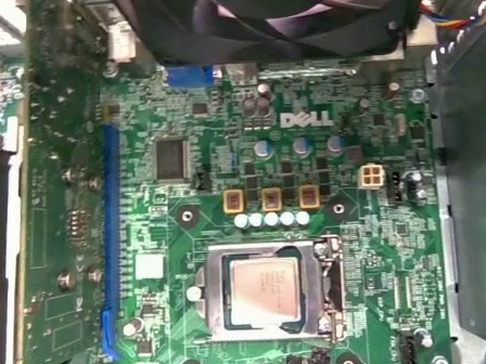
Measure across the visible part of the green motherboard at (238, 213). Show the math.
Actual span ≈ 17.9 cm
Endpoints: (22, 213), (438, 213)
Span in the image = 438 - 22 = 416 px
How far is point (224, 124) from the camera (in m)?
0.219
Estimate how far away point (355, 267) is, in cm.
21.0
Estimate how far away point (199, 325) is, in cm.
20.8
